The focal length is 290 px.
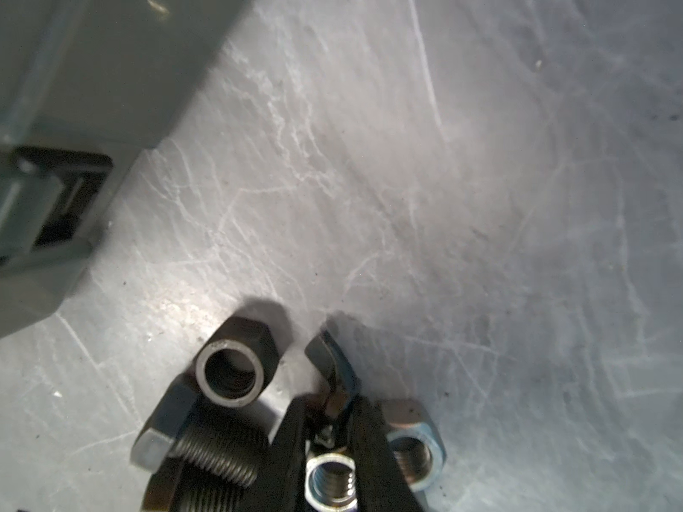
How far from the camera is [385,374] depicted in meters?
0.103

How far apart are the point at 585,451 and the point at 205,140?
0.539 ft

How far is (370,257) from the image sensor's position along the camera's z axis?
0.096 m

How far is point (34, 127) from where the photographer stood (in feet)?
0.166

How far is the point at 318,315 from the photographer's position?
10.0 cm

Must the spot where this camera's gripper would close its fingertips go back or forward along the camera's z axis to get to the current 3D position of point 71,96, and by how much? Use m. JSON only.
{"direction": "back", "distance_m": 0.044}

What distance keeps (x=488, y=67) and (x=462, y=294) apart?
0.212ft

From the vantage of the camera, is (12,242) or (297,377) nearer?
(12,242)

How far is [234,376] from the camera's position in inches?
3.87

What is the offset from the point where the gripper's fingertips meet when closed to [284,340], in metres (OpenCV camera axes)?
(-0.015, -0.020, 0.007)

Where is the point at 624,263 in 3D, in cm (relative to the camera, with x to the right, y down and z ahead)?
(8.8, 0.2, 9.4)

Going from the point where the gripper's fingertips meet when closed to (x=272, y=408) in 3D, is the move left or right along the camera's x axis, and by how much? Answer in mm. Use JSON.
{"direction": "left", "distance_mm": 21}

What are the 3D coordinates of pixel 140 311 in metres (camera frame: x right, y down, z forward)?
(-0.073, 0.019, 0.102)

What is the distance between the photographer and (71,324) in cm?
10.4

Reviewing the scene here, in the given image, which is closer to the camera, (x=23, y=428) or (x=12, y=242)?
(x=12, y=242)

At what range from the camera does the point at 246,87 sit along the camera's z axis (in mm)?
86

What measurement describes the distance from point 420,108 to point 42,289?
12.3 cm

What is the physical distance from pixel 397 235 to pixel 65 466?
16.0cm

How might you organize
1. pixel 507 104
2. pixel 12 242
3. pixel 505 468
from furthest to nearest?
pixel 505 468 > pixel 507 104 > pixel 12 242

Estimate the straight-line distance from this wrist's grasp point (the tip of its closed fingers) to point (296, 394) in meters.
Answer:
0.016

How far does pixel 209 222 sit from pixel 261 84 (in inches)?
1.74

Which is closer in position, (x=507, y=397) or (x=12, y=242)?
(x=12, y=242)

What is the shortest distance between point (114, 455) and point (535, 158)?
0.603 ft

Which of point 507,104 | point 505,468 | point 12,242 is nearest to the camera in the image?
point 12,242

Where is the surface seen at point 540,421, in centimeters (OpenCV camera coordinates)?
(6.9, 5.4, 10.5)

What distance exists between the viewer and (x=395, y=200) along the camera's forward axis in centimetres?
9.2

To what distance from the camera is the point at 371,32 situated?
0.272 ft
